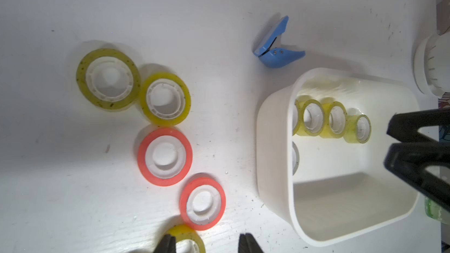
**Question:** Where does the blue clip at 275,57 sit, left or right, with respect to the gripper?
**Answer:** right

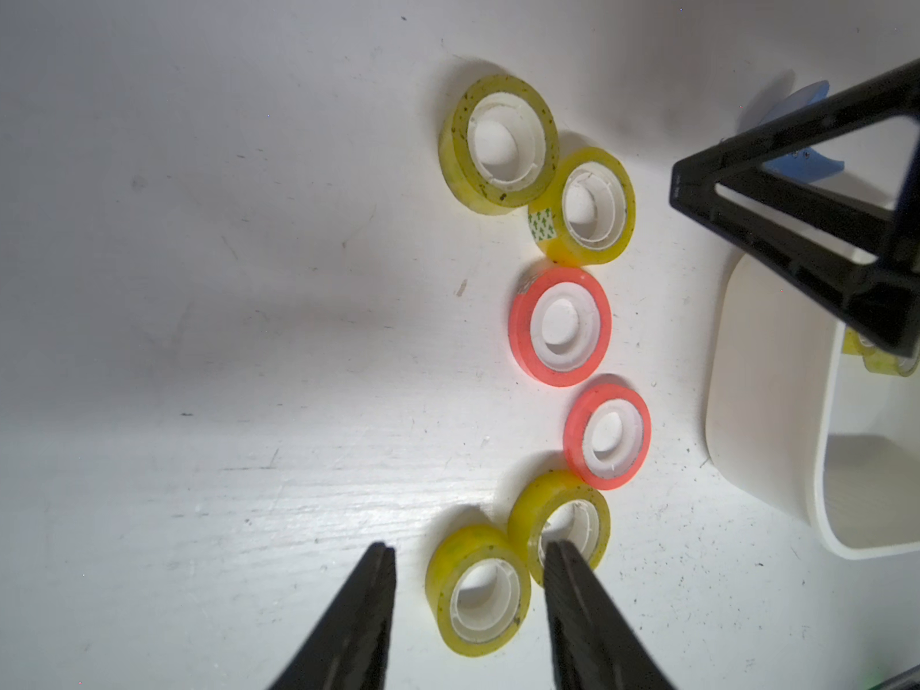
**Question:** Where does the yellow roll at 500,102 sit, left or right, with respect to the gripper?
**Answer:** right

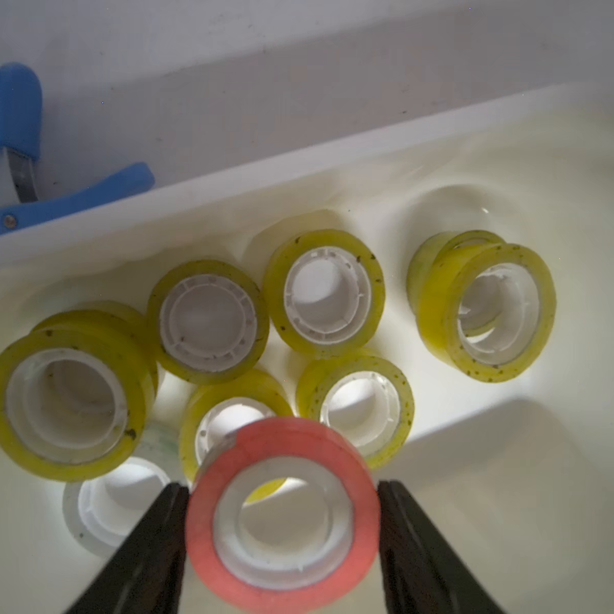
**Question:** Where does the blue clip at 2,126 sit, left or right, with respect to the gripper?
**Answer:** left

